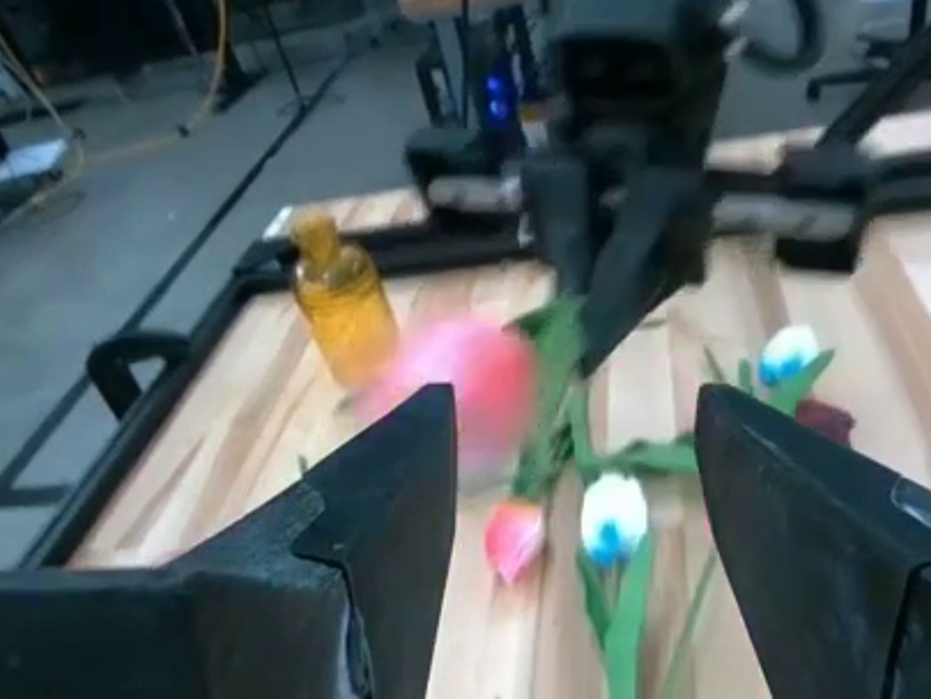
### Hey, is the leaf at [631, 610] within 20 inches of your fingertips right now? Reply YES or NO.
YES.

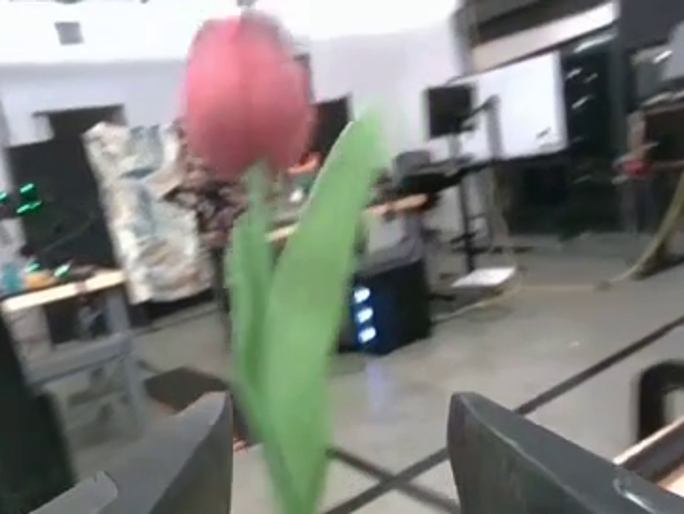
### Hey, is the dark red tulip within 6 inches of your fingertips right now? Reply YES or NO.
YES.

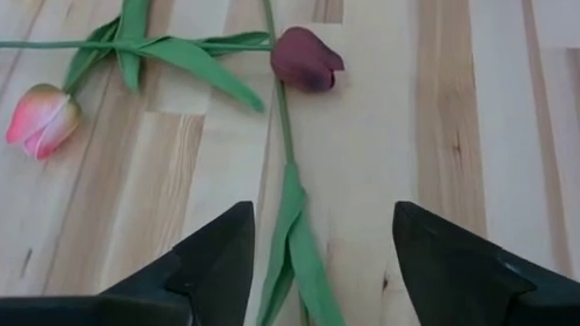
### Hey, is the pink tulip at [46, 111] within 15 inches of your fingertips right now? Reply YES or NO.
YES.

